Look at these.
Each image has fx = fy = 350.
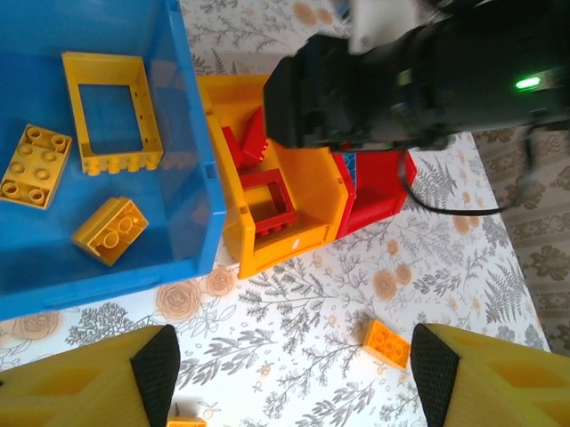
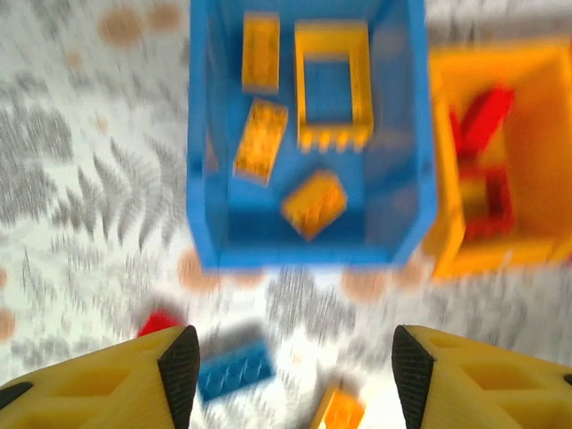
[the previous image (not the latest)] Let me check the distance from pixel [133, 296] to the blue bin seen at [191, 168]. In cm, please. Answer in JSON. {"answer_cm": 12.8}
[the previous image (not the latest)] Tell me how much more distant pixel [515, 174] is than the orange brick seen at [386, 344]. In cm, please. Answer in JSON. {"answer_cm": 28.2}
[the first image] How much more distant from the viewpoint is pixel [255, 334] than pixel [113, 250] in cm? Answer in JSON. {"answer_cm": 6.4}
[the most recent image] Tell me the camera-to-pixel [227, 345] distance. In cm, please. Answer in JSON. {"answer_cm": 30.5}
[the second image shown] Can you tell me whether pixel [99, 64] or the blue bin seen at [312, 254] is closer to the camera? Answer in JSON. {"answer": "blue bin seen at [312, 254]"}
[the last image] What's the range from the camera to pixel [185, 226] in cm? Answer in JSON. {"answer_cm": 31.2}
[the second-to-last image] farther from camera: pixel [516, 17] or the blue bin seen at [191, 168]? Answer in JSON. {"answer": "blue bin seen at [191, 168]"}
